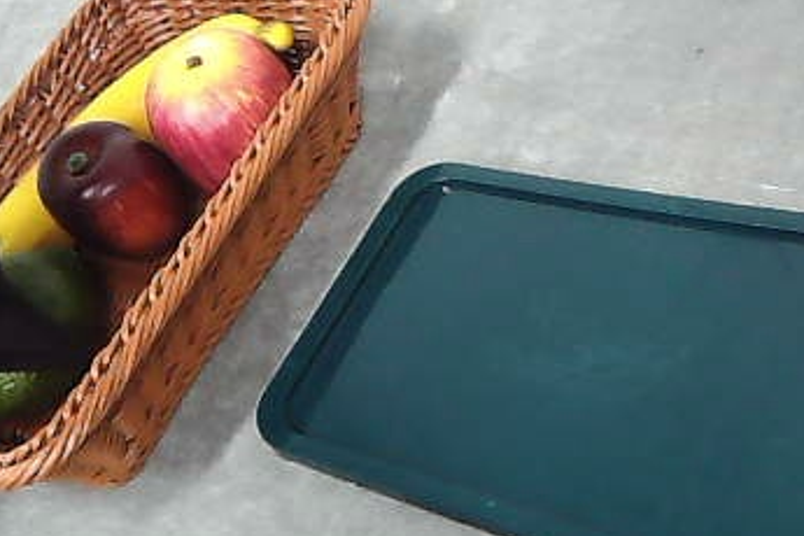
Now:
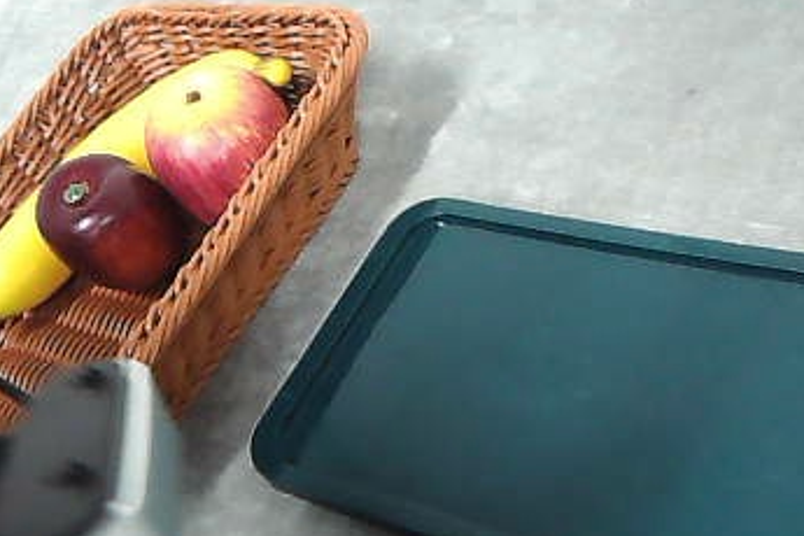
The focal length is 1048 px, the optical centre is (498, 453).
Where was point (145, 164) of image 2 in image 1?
[147, 131]
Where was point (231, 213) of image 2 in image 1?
[234, 179]
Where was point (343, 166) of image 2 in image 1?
[347, 132]
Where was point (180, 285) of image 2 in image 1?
[183, 254]
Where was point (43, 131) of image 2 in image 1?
[44, 99]
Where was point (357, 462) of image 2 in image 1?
[364, 430]
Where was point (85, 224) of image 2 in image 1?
[88, 194]
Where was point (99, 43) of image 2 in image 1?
[99, 9]
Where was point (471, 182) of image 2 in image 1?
[476, 147]
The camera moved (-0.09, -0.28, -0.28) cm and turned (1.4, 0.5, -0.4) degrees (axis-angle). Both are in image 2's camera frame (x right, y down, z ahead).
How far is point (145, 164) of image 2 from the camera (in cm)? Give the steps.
Match in image 1: (147, 131)
Lens distortion: small
Corrected for the turn = (147, 131) rotated by (-1.4, -0.5, 0.4) degrees = (142, 155)
Disparity in y = 155 - 164 = -9 px, too small to triangulate
Estimated depth ≈ 51.9 cm
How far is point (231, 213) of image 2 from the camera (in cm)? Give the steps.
Match in image 1: (234, 179)
Lens distortion: small
Corrected for the turn = (234, 179) rotated by (-1.4, -0.5, 0.4) degrees = (228, 204)
Disparity in y = 204 - 213 = -9 px, too small to triangulate
Estimated depth ≈ 45.2 cm
